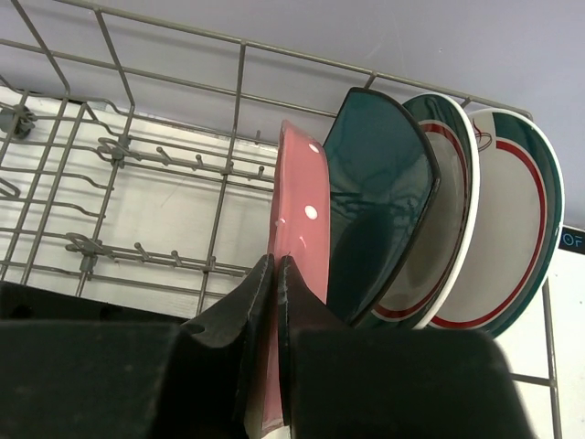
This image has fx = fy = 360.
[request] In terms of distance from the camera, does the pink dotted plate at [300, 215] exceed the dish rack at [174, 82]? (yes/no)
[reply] no
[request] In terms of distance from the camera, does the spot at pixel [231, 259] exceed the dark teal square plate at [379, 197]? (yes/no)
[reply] yes
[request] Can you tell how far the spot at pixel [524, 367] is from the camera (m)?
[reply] It's about 0.421 meters away.
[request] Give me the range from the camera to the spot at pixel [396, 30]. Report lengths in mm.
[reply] Roughly 268 millimeters.
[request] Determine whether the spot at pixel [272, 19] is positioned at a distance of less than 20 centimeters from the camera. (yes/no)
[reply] no
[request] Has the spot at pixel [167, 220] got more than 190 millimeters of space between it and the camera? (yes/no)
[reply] yes
